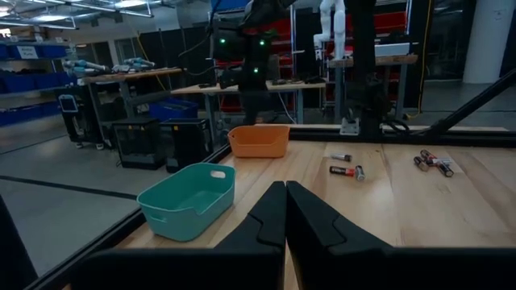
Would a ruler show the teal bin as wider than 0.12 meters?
Yep.

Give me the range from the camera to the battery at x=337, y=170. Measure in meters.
The battery at x=337, y=170 sits about 0.541 meters away.

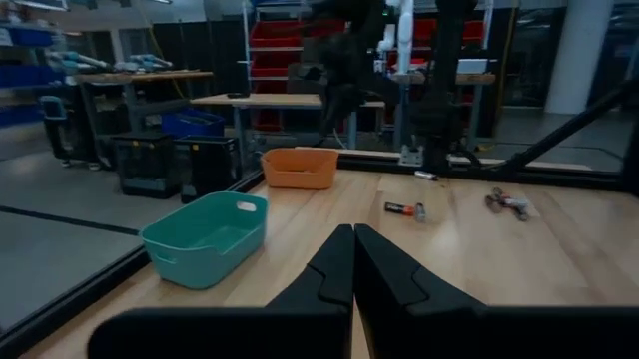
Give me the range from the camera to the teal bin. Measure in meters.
The teal bin sits about 0.351 meters away.

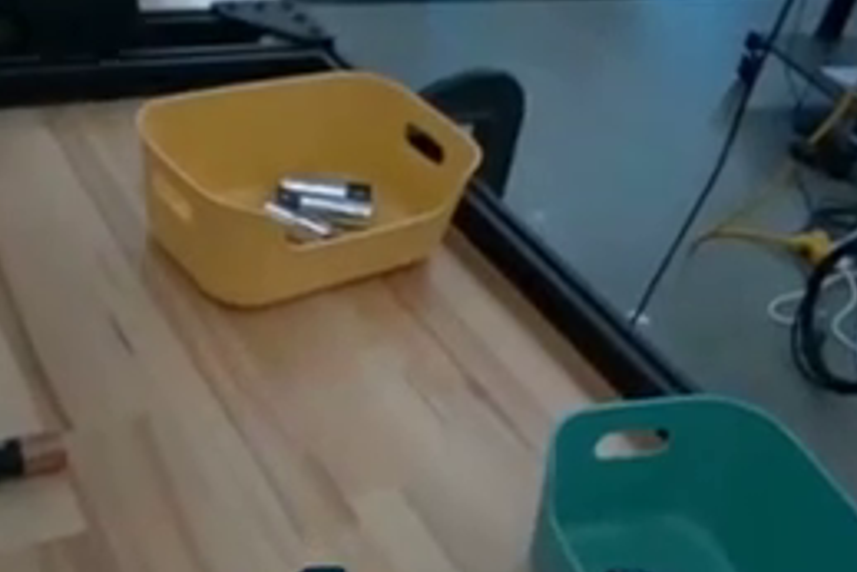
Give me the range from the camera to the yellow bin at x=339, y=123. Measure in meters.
The yellow bin at x=339, y=123 sits about 0.570 meters away.

